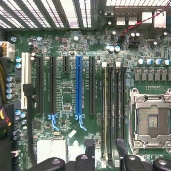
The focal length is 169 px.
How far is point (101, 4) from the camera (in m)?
0.224
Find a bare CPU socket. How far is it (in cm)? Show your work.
Location: (152, 120)
Edge pixels: (153, 94), (153, 148)
Size in pixels = 148 - 94 = 54 px
Physical size ≈ 8.4 cm
Depth = focal length · physical size / size in pixels = 169 · 8.4 / 54 = 26.3 cm
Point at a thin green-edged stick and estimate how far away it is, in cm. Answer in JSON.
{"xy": [106, 111], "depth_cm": 26.3}
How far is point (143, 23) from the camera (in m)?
0.242
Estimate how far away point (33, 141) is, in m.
0.266
